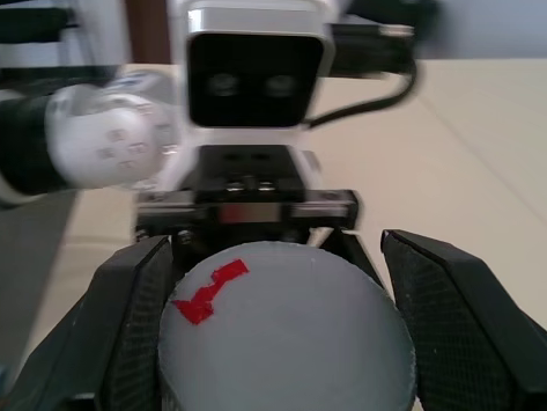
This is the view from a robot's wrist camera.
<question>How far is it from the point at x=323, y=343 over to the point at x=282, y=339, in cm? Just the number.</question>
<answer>0.7</answer>
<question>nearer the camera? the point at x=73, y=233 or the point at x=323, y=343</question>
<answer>point at x=323, y=343</answer>
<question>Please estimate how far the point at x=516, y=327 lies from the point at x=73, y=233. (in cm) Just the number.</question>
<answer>34.2</answer>
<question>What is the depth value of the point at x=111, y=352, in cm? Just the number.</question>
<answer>5.9</answer>
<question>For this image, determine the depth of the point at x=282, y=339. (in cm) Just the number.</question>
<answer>8.2</answer>
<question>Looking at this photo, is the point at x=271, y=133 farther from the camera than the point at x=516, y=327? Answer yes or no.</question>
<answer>Yes</answer>
